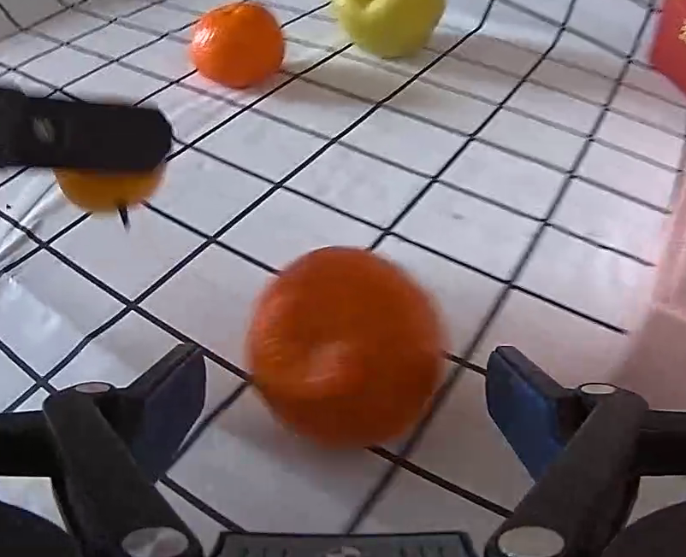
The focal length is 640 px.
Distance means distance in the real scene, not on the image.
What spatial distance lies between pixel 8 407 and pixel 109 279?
5.7 centimetres

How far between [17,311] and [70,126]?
8.3 cm

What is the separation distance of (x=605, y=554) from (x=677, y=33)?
354 mm

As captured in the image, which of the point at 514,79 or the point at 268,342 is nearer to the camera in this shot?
the point at 268,342

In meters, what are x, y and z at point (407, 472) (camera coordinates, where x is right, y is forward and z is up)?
(0.016, 0.158, -0.050)

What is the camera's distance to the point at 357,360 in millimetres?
127

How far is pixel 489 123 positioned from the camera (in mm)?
283

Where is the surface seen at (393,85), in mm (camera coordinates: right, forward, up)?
(25, 305, 95)

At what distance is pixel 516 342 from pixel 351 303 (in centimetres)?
8.0

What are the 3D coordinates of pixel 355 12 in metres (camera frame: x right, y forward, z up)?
(0.006, 0.301, 0.133)

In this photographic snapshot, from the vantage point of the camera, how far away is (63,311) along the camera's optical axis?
0.620 feet

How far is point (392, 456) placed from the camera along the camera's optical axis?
0.162 metres

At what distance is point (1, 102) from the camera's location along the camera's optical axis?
0.112 meters

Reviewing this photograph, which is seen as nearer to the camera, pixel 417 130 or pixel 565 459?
pixel 565 459

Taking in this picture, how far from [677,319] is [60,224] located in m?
0.202

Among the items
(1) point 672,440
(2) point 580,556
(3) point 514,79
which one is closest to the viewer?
(2) point 580,556

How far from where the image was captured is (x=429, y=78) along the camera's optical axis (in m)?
0.313

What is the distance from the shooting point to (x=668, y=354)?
0.450 ft

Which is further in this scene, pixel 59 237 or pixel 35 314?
pixel 59 237

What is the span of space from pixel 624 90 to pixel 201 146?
23.3 cm

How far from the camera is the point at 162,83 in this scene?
29.7cm

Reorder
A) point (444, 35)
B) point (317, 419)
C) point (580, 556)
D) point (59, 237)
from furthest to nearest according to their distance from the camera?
point (444, 35), point (59, 237), point (317, 419), point (580, 556)

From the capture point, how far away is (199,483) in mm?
153
